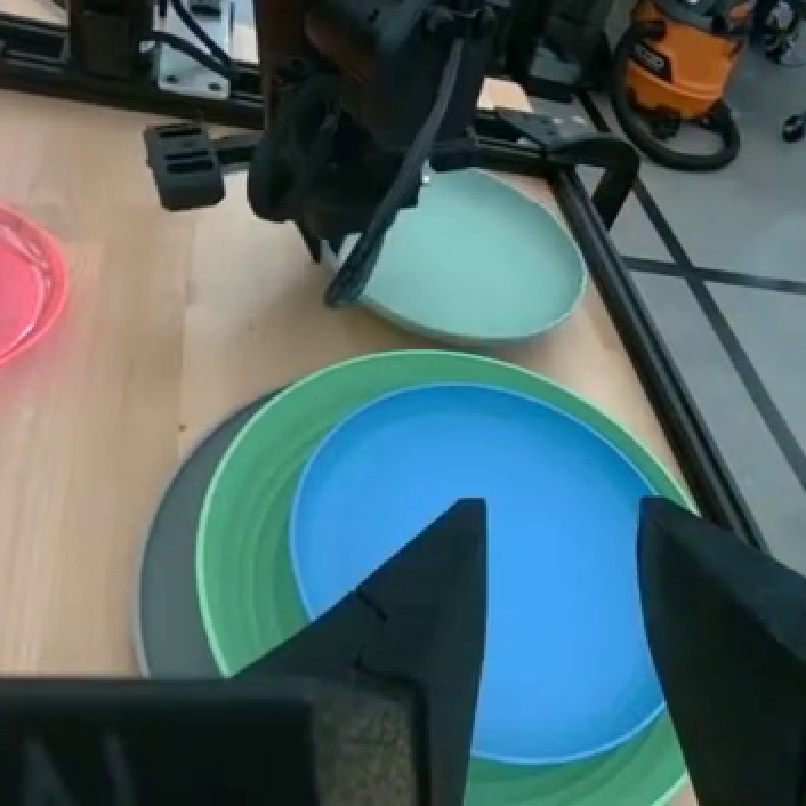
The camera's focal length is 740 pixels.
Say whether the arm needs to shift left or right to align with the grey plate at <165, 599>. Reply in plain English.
Left, as far as I can tell.

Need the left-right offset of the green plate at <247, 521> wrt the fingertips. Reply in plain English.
Around 11.2 centimeters to the left.

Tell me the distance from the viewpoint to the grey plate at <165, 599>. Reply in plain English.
I'd say 29.4 centimeters.

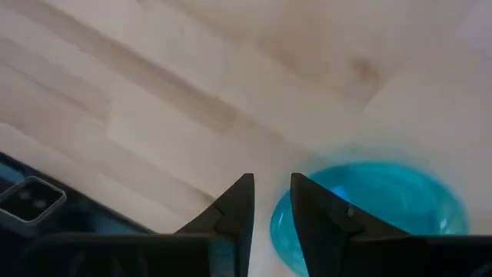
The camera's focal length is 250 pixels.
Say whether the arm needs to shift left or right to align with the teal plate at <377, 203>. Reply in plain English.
Right, as far as I can tell.

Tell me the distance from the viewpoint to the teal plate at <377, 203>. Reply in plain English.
I'd say 21.3 centimeters.

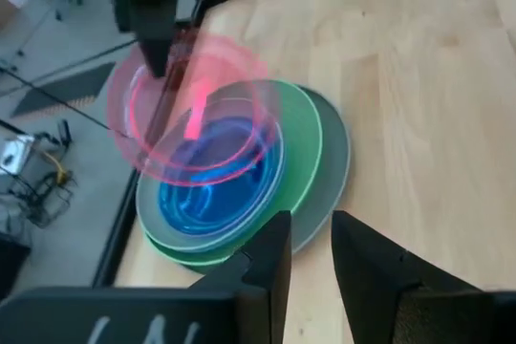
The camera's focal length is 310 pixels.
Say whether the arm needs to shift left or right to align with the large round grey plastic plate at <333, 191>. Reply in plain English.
Right, as far as I can tell.

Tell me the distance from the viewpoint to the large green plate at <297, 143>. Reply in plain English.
I'd say 34.1 centimeters.

